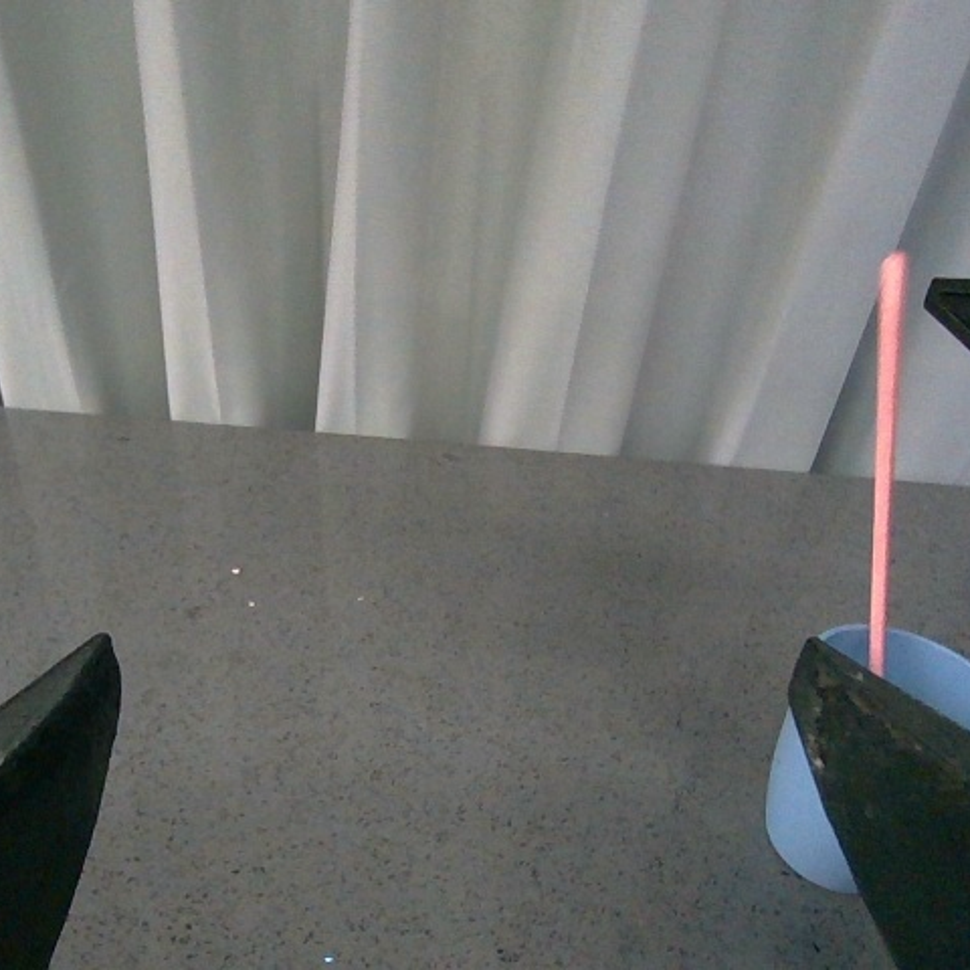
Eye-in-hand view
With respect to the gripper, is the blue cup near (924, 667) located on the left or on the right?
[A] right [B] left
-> A
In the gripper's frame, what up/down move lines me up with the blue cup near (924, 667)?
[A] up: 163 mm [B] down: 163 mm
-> B
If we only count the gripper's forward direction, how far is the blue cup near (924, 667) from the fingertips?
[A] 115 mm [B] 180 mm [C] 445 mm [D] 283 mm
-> B
